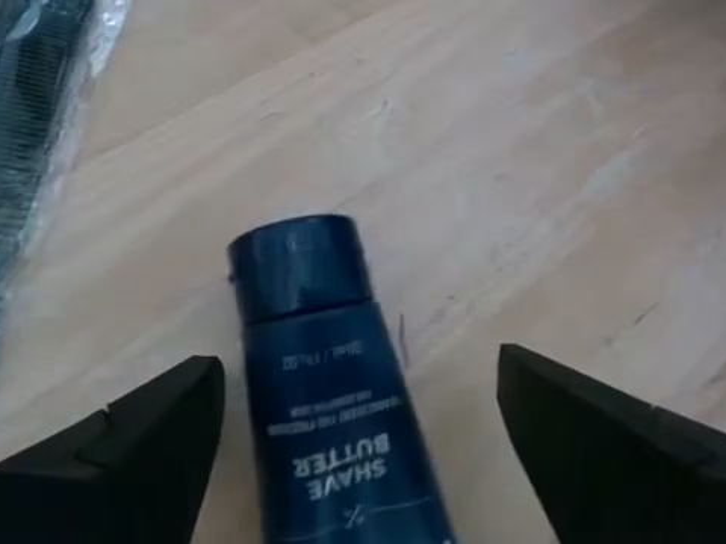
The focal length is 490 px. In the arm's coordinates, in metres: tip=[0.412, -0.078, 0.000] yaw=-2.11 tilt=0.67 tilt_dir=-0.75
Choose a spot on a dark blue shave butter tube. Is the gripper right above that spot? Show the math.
Dark blue shave butter tube: pixel (316, 377)
Going straight down, the gripper lands at: (357, 363)
Offset right in the picture: about -0.012 m
Offset up in the picture: about -0.005 m
Picture right, in the arm's axes = (cos(yaw), sin(yaw)) = (cos(-2.11), sin(-2.11)) = (-0.513, -0.858)
Picture up, in the arm's axes = (-sin(yaw), cos(yaw)) = (0.858, -0.513)
Move = offset right * picture right + offset up * picture up = -0.012 * (-0.513, -0.858) + (-0.005) * (0.858, -0.513) = (0.002, 0.013) m
New position = tip + move = (0.412, -0.078) + (0.002, 0.013) = (0.414, -0.065) m
Length of the move = sqrt(0.002^2 + 0.013^2) = 0.013 m
Lined up (within 0.02 m)? 0.013 < 0.02, so yes
